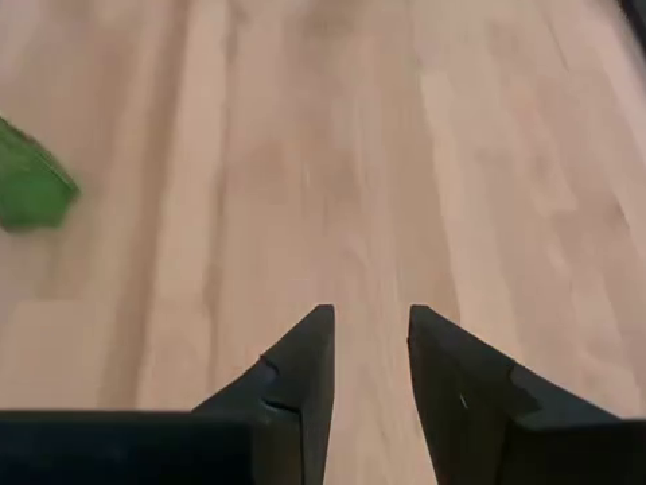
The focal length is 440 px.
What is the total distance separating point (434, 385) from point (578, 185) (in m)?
0.420

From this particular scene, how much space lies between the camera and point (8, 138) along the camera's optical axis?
0.909 ft

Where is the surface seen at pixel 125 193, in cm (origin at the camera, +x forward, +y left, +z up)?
(35.3, 15.8, 3.9)

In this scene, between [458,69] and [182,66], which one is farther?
[458,69]

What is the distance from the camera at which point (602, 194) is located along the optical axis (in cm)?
42.4

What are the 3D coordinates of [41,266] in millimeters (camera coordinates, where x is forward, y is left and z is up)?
(319, 205, -17)

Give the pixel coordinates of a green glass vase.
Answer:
[4,160]

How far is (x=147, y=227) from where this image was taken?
0.343m

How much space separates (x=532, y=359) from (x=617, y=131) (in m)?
0.293

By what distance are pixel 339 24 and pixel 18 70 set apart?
313 mm

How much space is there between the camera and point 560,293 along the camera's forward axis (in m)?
0.370

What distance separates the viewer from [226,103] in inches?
16.00

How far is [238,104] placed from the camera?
1.338 feet

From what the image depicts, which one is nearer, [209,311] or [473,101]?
[209,311]

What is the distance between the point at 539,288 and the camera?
0.369 metres

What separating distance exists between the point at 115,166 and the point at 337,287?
0.208 metres

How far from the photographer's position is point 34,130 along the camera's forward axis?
0.366 meters

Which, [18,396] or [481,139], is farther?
[481,139]
